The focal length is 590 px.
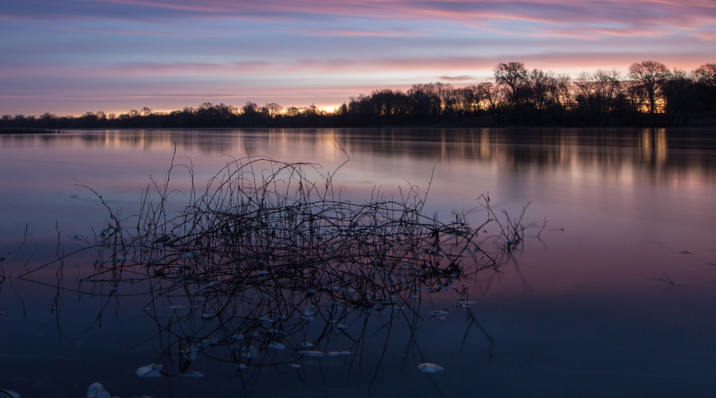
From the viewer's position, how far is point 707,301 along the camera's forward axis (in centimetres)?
556

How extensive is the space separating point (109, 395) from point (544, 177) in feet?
50.5

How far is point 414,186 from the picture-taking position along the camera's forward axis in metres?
14.5

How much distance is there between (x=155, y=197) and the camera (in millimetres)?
12604

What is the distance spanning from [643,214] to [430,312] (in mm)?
6879

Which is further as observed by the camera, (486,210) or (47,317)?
(486,210)

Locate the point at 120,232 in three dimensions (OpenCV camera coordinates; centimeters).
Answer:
(-331, 47, 826)

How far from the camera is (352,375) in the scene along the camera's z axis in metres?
3.94

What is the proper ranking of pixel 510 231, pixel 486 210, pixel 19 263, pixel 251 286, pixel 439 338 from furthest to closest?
pixel 486 210, pixel 510 231, pixel 19 263, pixel 251 286, pixel 439 338

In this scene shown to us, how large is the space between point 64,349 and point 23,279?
2.27 meters

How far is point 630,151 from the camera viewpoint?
30.3 m

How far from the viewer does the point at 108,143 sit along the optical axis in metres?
45.7

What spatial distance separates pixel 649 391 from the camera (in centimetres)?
379

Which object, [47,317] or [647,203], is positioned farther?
[647,203]

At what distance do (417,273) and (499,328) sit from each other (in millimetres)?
1518

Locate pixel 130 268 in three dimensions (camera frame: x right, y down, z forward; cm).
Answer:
(-249, 76, 652)

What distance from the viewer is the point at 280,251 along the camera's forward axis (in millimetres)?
7035

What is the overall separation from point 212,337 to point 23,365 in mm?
1260

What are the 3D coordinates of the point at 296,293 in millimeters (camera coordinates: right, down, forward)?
(-573, 883, 5624)

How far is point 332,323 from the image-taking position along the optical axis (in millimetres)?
4853

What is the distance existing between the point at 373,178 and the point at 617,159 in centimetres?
1275

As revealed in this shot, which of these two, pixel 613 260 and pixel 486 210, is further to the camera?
pixel 486 210

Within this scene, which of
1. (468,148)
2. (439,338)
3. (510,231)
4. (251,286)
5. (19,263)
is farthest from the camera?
(468,148)
